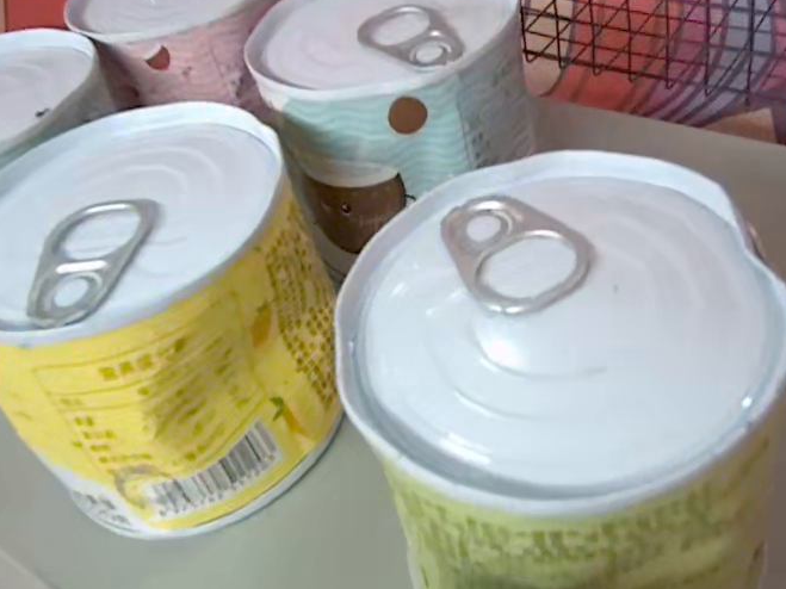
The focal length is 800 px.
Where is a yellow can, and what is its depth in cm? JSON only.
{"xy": [129, 287], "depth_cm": 15.4}
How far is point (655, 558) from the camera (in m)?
0.113
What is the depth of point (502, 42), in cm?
20.4
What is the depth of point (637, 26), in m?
0.471
